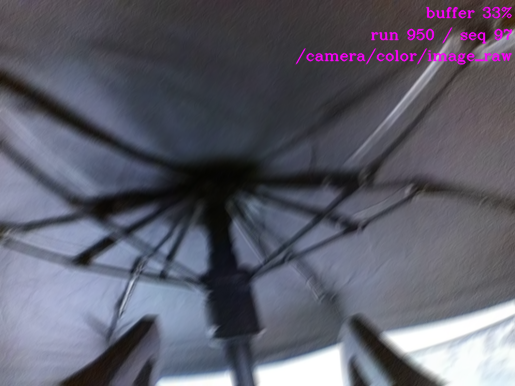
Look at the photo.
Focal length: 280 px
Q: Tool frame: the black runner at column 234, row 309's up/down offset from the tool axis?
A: To bring the jaws onto the black runner at column 234, row 309 vertically in the wrist view, the gripper should travel 0.3 in up.
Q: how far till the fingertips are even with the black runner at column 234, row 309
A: The remaining forward travel before the fingers are even with the black runner at column 234, row 309 is 0.2 in.
